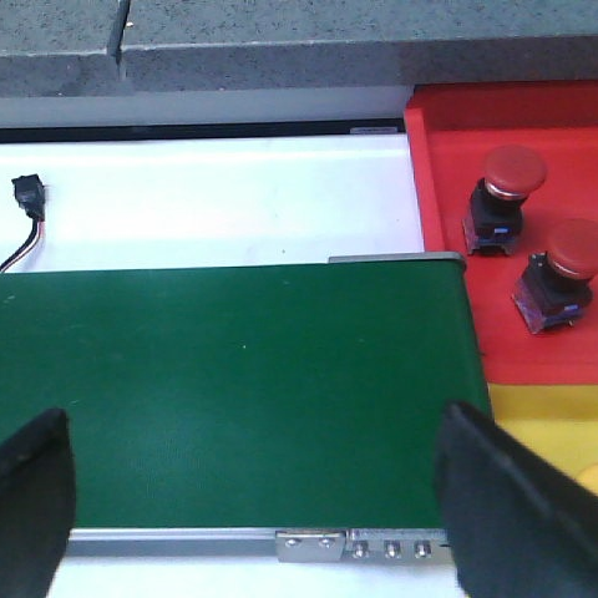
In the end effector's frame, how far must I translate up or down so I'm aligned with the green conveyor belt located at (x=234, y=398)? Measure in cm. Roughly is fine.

down 10 cm

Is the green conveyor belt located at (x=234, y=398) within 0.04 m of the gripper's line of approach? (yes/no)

no

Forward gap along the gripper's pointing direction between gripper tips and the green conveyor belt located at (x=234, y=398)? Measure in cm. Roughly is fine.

around 18 cm

